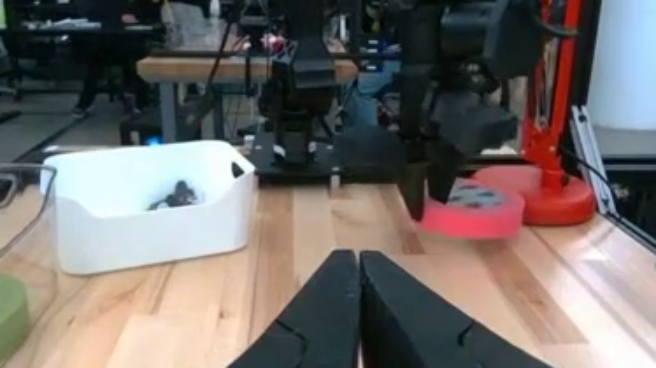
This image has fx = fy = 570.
the white bin width estimate:
180 mm
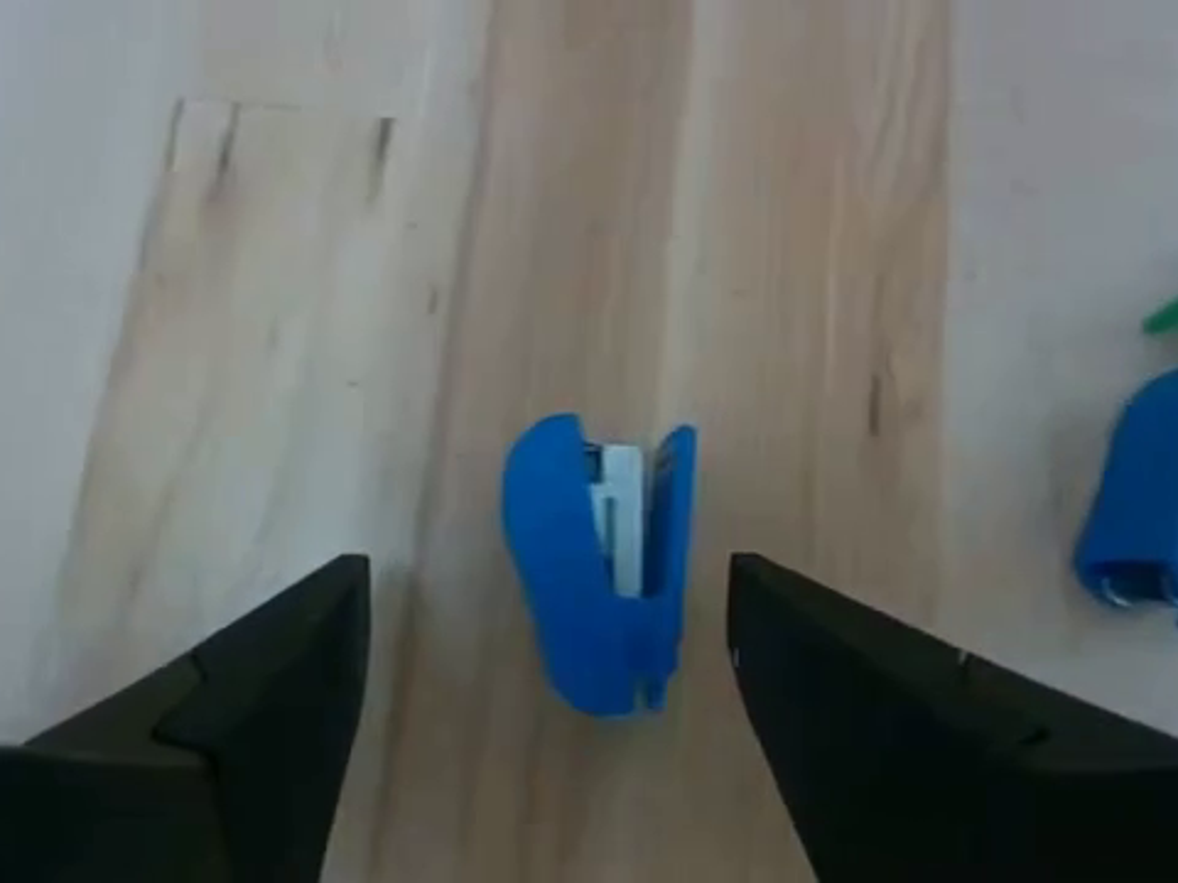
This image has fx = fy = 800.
the blue stapler at pixel <600, 548> width estimate:
21 mm
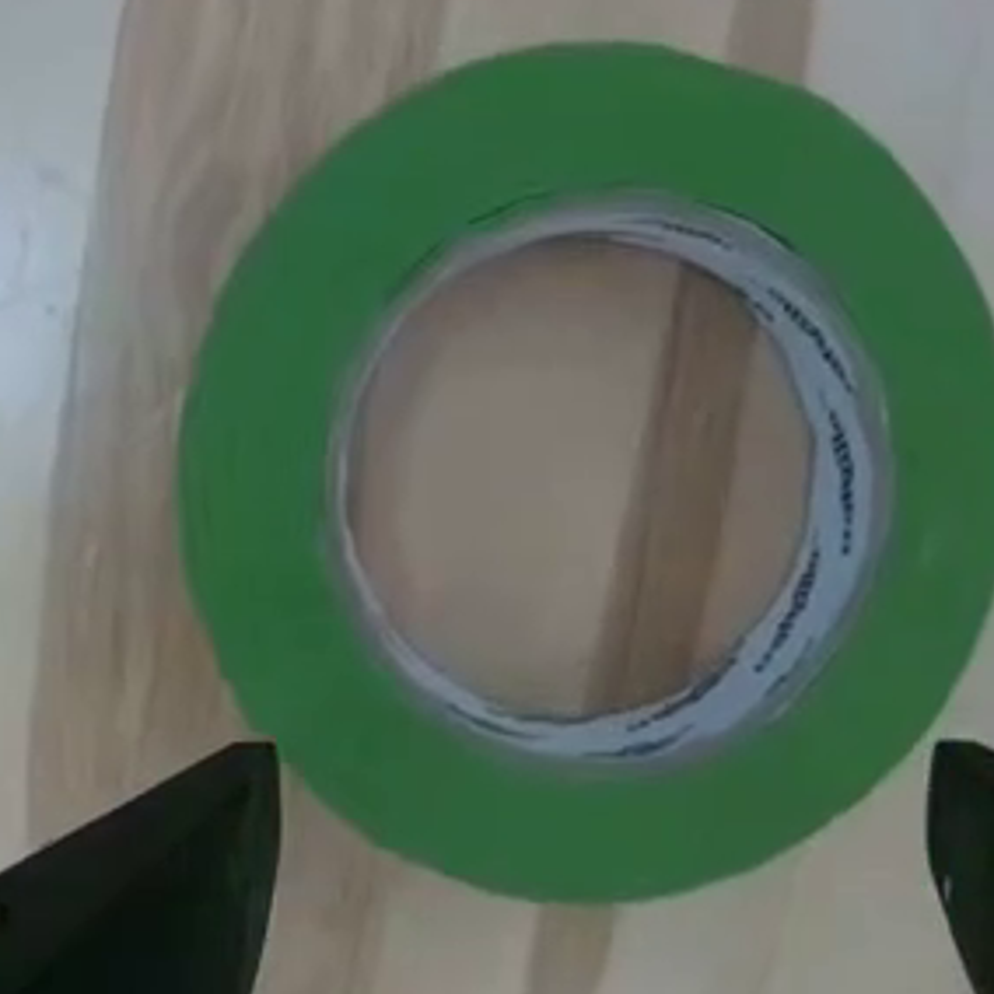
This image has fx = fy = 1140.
the green open-centred tape roll width estimate:
131 mm
